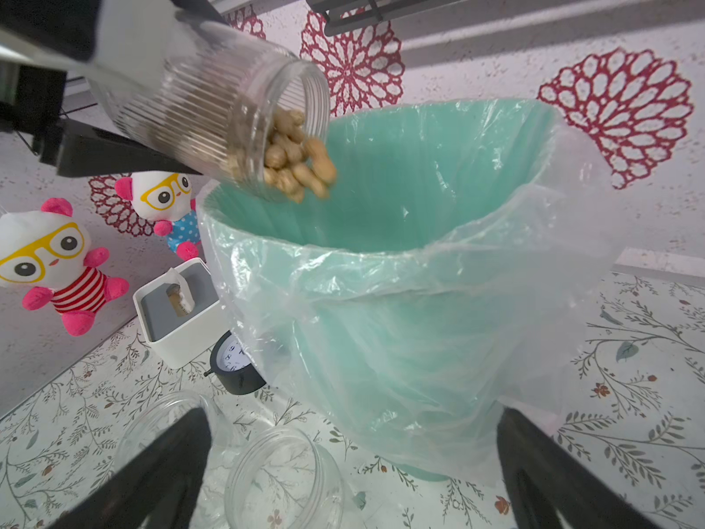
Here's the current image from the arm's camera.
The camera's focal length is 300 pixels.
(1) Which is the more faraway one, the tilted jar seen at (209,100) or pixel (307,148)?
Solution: Pixel (307,148).
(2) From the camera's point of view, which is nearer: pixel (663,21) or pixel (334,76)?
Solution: Pixel (663,21).
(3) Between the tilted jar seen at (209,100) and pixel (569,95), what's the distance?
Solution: 43.7 cm.
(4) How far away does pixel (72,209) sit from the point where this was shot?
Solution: 49.6 cm.
